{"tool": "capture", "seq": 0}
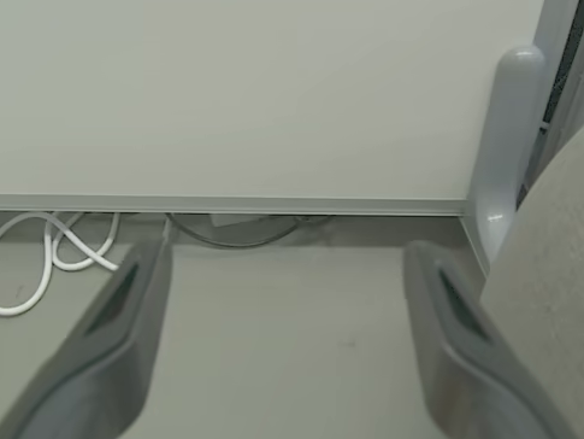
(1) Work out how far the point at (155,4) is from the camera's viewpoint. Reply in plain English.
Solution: The range from the camera to the point at (155,4) is 468 millimeters.
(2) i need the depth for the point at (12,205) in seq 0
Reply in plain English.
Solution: From the look of it, the point at (12,205) in seq 0 is 591 millimeters from the camera.
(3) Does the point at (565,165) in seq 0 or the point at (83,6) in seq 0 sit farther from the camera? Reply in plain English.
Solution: Measured from the camera, the farther of the point at (565,165) in seq 0 and the point at (83,6) in seq 0 is the point at (83,6) in seq 0.
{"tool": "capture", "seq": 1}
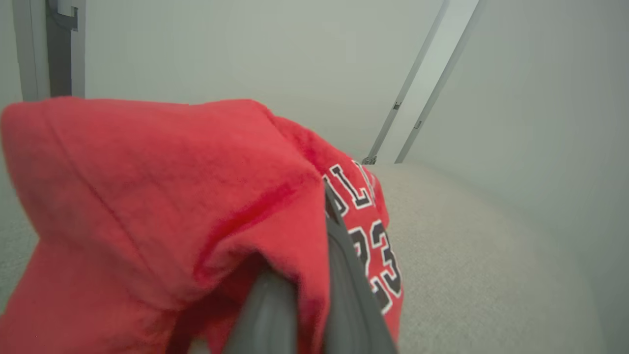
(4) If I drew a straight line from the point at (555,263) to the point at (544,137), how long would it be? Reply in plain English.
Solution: A straight line from the point at (555,263) to the point at (544,137) would be 489 millimeters long.
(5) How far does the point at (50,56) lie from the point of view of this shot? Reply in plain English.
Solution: From the viewpoint of this photo, the point at (50,56) is 336 millimeters away.
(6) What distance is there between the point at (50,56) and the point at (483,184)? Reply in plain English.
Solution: The point at (50,56) and the point at (483,184) are 1193 millimeters apart.
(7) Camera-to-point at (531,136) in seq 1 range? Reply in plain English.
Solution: The point at (531,136) in seq 1 appears at a camera distance of 765 millimeters.
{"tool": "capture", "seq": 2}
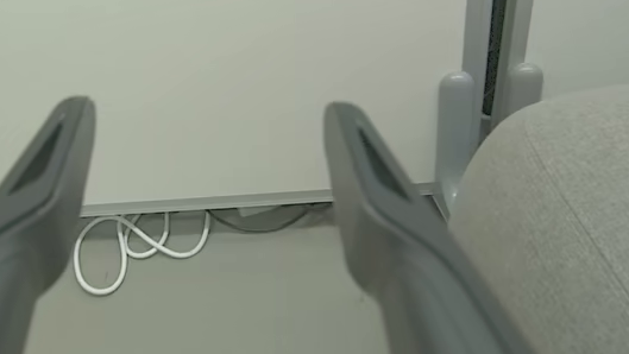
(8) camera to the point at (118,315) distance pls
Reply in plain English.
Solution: The point at (118,315) appears at a camera distance of 730 millimeters.
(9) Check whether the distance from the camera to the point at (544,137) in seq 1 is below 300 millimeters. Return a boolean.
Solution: False
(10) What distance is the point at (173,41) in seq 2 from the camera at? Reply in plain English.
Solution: The point at (173,41) in seq 2 is at a depth of 652 millimeters.
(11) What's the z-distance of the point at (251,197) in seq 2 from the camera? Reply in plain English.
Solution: The camera depth at the point at (251,197) in seq 2 is 797 millimeters.
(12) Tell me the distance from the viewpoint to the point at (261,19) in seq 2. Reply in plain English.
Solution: From the lens, the point at (261,19) in seq 2 is about 649 millimeters away.
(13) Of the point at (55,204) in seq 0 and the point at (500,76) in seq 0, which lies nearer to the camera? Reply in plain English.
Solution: Between the point at (500,76) in seq 0 and the point at (55,204) in seq 0, the nearer to the camera turns out to be the point at (500,76) in seq 0.
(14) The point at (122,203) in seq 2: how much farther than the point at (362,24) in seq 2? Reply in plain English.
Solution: Depth-wise, the point at (122,203) in seq 2 exceeds the point at (362,24) in seq 2 by 114 millimeters.
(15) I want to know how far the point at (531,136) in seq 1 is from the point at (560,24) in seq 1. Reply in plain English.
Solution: The point at (531,136) in seq 1 and the point at (560,24) in seq 1 sit about 344 millimeters from each other.
